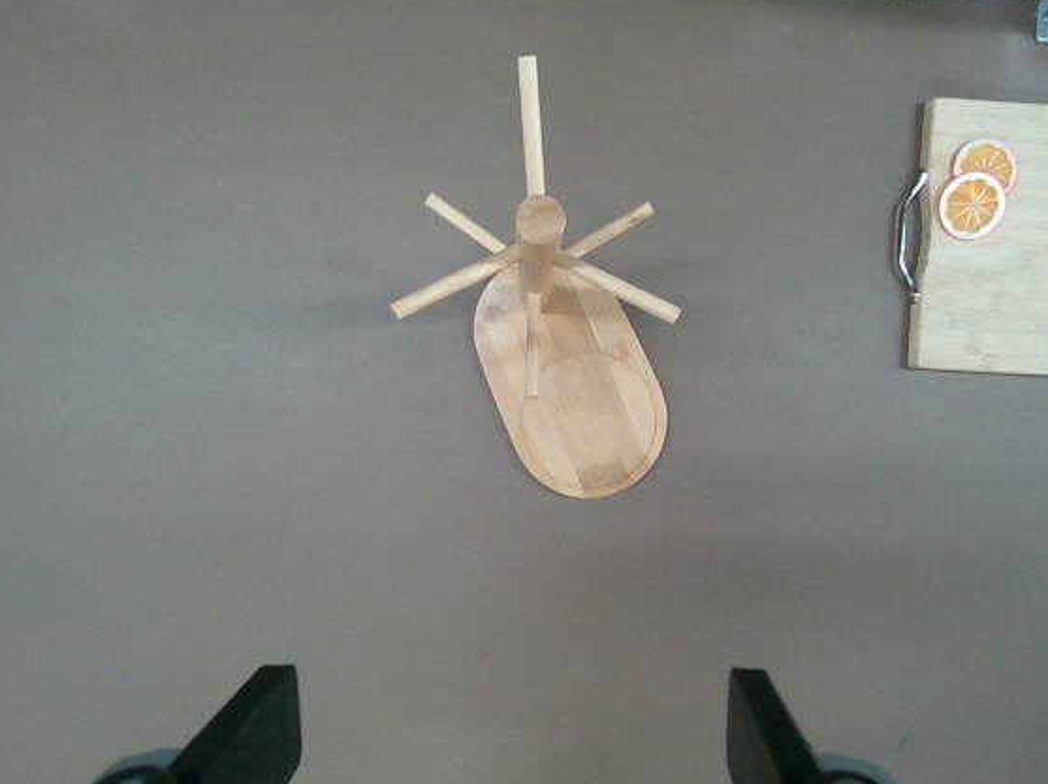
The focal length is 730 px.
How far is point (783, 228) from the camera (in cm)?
65.1
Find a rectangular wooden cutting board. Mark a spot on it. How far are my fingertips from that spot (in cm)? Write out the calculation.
Where the fingertips would meet: at (513, 710), depth ≈ 16.4 cm
Rectangular wooden cutting board: at (990, 313), depth ≈ 64.9 cm
Ahead = object depth − fingertip depth = 64.9 − 16.4 = 48.5 cm
Right of the fingertips ≈ 39.7 cm
Down from the fingertips ≈ -17.2 cm
Total distance = √(ahead² + right² + down²) = √(48.5² + 39.7² + (-17.2)²) = 65.0 cm
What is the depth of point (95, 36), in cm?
61.1
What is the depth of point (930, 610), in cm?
67.7
